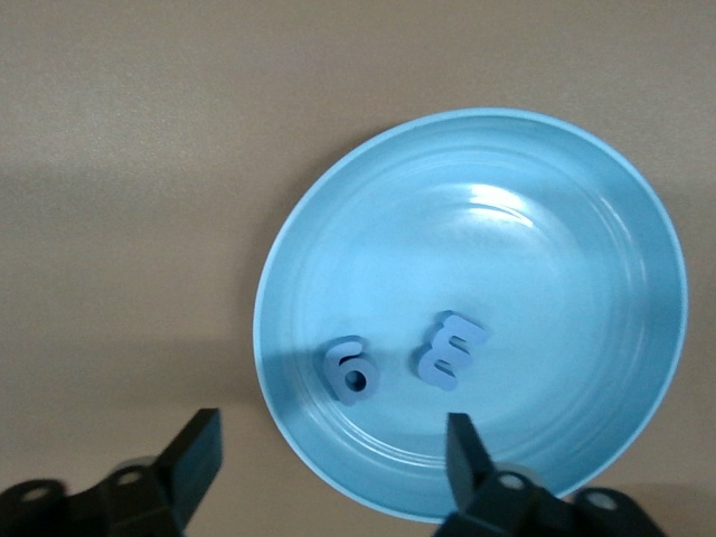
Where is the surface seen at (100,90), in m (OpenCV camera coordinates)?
(-0.113, -0.079, 0.185)

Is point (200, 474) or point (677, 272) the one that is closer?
point (200, 474)

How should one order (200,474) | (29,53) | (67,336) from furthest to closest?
(67,336)
(29,53)
(200,474)

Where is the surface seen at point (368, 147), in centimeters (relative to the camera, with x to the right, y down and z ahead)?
(0.3, -4.8, 16.6)

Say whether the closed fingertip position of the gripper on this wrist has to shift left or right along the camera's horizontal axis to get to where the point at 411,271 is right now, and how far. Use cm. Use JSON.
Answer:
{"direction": "right", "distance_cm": 3.4}

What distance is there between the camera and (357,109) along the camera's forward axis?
19.2 centimetres

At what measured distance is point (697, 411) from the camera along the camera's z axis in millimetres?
236

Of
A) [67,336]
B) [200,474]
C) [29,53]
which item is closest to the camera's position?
[200,474]

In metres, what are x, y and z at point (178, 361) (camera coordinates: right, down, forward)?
(-0.091, 0.044, 0.214)

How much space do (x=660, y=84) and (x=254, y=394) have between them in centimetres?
24.3

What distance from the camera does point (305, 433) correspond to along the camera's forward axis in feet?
0.668

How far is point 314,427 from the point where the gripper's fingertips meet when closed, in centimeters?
4.6

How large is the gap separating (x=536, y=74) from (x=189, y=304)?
192 mm

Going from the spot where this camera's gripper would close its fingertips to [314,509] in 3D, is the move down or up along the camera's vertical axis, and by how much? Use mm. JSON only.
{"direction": "down", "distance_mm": 67}

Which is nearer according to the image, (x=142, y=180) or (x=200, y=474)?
(x=200, y=474)

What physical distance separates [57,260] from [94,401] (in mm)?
73

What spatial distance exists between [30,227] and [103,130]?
2.24 inches

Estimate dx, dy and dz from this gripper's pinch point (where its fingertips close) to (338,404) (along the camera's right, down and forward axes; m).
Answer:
(-0.001, 0.003, 0.050)

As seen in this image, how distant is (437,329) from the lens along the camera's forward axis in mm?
209

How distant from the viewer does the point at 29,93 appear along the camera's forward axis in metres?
0.184

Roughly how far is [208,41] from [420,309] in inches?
5.93

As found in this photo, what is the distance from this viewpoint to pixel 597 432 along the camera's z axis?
0.706 ft

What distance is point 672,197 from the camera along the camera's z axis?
20.9 cm

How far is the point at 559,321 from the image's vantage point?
21.2 centimetres

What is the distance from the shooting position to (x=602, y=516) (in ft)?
0.307

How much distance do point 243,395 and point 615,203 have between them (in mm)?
198
